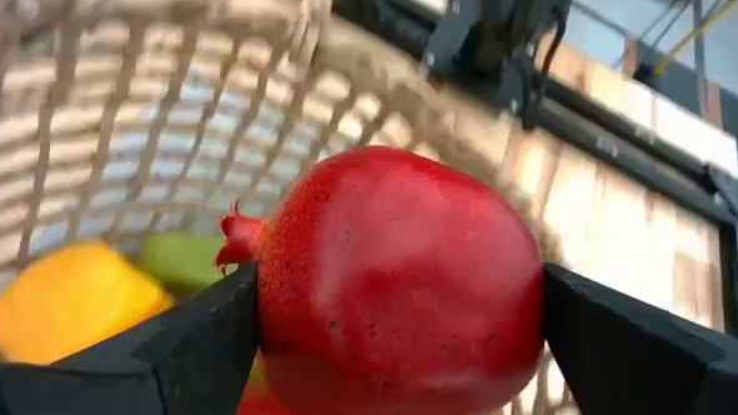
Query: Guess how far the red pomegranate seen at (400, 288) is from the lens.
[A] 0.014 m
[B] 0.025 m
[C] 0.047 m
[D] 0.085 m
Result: [D] 0.085 m
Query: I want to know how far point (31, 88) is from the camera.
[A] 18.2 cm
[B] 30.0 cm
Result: [A] 18.2 cm
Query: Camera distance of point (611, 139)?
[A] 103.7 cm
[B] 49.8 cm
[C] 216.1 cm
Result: [B] 49.8 cm
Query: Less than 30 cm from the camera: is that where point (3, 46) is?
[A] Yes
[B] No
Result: [A] Yes
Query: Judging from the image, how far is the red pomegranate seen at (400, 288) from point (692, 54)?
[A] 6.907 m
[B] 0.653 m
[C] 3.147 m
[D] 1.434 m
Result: [C] 3.147 m
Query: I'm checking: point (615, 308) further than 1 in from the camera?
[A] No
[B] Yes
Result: [B] Yes
